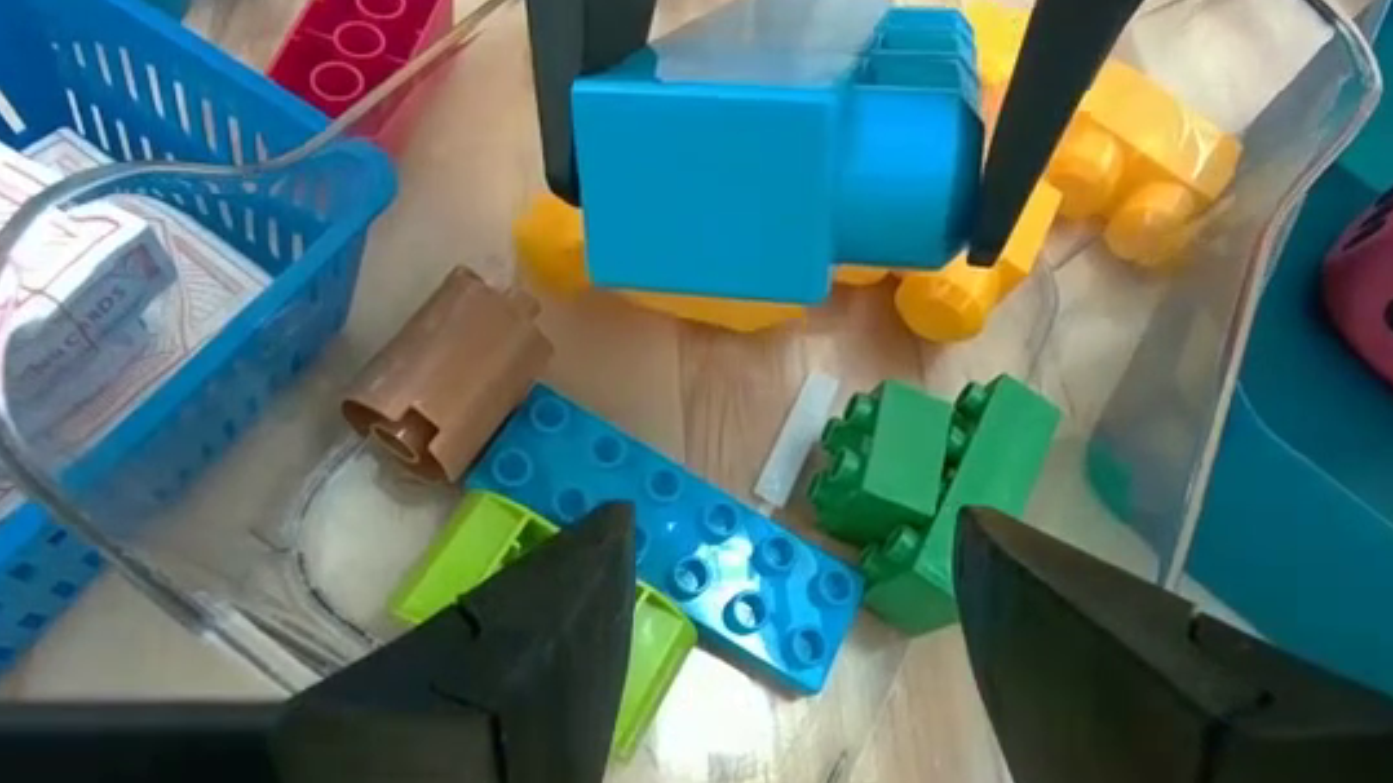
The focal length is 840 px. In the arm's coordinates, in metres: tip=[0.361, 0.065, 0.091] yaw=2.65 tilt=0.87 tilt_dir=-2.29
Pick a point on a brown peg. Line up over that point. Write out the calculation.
Brown peg: pixel (445, 381)
Where the gripper would land: (666, 656)
Gap right in the picture ≈ -0.054 m
Gap up in the picture ≈ 0.054 m
Picture right, in the arm's axes = (cos(yaw), sin(yaw)) = (cos(2.65), sin(2.65)) = (-0.882, 0.472)
Picture up, in the arm's axes = (-sin(yaw), cos(yaw)) = (-0.472, -0.882)
Move = gap right × picture right + gap up × picture up = -0.054 × (-0.882, 0.472) + 0.054 × (-0.472, -0.882) = (0.022, -0.073) m
Goal = tip + move = (0.361, 0.065) + (0.022, -0.073) = (0.383, -0.008) m
Length of the move = √(0.022² + (-0.073)²) = 0.076 m
Already lined up (within 0.02 m)? 0.076 ≥ 0.02, so no
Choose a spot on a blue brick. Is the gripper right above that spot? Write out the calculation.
Blue brick: pixel (766, 593)
Where the gripper would land: (666, 656)
Gap right in the picture ≈ 0.025 m
Gap up in the picture ≈ 0.018 m
Picture right, in the arm's axes = (cos(yaw), sin(yaw)) = (cos(2.65), sin(2.65)) = (-0.882, 0.472)
Picture up, in the arm's axes = (-sin(yaw), cos(yaw)) = (-0.472, -0.882)
Move = gap right × picture right + gap up × picture up = 0.025 × (-0.882, 0.472) + 0.018 × (-0.472, -0.882) = (-0.031, -0.004) m
Goal = tip + move = (0.361, 0.065) + (-0.031, -0.004) = (0.330, 0.061) m
Length of the move = √((-0.031)² + (-0.004)²) = 0.031 m
Lined up (within 0.02 m)? 0.031 ≥ 0.02, so no
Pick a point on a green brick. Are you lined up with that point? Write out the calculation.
Green brick: pixel (1009, 417)
Where the gripper would land: (666, 656)
Gap right in the picture ≈ 0.085 m
Gap up in the picture ≈ 0.062 m
Picture right, in the arm's axes = (cos(yaw), sin(yaw)) = (cos(2.65), sin(2.65)) = (-0.882, 0.472)
Picture up, in the arm's axes = (-sin(yaw), cos(yaw)) = (-0.472, -0.882)
Move = gap right × picture right + gap up × picture up = 0.085 × (-0.882, 0.472) + 0.062 × (-0.472, -0.882) = (-0.104, -0.015) m
Goal = tip + move = (0.361, 0.065) + (-0.104, -0.015) = (0.257, 0.050) m
Length of the move = √((-0.104)² + (-0.015)²) = 0.105 m
Lined up (within 0.02 m)? 0.105 ≥ 0.02, so no
